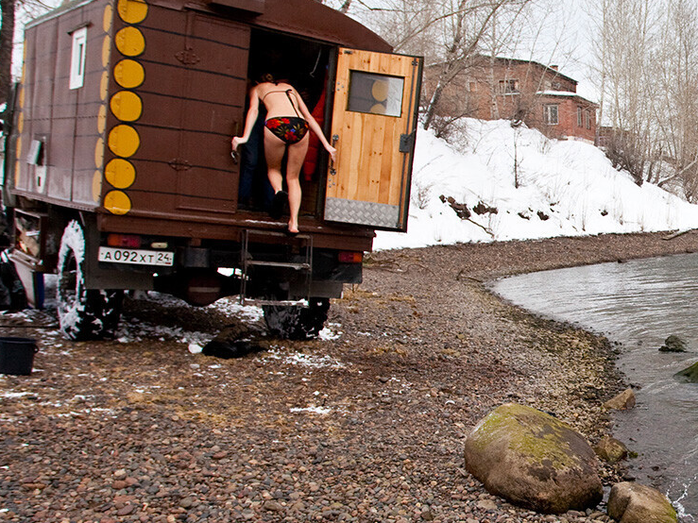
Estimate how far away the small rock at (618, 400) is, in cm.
789.1
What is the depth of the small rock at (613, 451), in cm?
620.3
